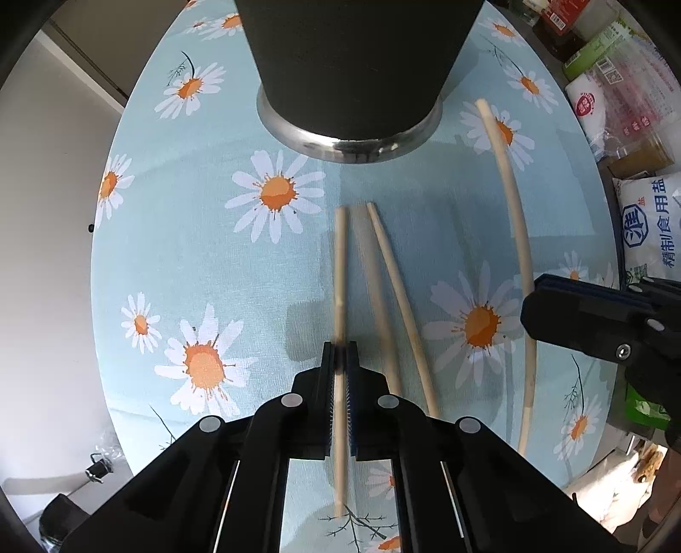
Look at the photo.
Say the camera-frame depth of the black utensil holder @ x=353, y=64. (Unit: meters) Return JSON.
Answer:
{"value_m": 0.070}
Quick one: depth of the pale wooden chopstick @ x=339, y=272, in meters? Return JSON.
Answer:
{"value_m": 0.131}
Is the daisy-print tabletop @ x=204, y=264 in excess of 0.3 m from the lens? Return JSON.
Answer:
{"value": false}
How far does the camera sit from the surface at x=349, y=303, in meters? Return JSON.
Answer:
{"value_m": 0.130}
